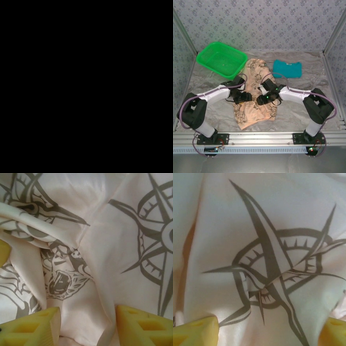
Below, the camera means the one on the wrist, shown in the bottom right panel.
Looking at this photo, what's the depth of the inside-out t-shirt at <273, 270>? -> The inside-out t-shirt at <273, 270> sits about 3.3 inches away.
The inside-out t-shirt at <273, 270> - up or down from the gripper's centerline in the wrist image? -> I'd say up.
